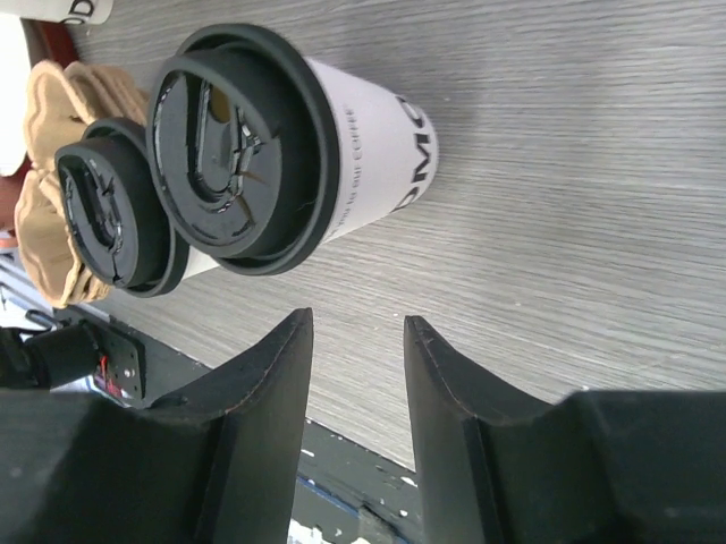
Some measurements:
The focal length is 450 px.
Depth estimate for the spot at (253, 377), please. (Unit: centimetres) Number only.

8.8

Depth ordering question: the spot at (454, 68) in front of the spot at (689, 493) relative to the camera?

No

nearer the camera? the spot at (415, 150) or the spot at (186, 376)

spot at (415, 150)

how far is the spot at (229, 374) from the spot at (253, 377) in real life
(Unit: centimetres) Number only.

0.6

Would you say the spot at (700, 346) lies more than 8cm from where the camera is?

Yes

Estimate depth: the spot at (229, 374). (Unit: centimetres) Number only.

9.0

what's the real distance the spot at (689, 493) to the spot at (415, 150)
(Unit: centimetres) Number only.

18.2

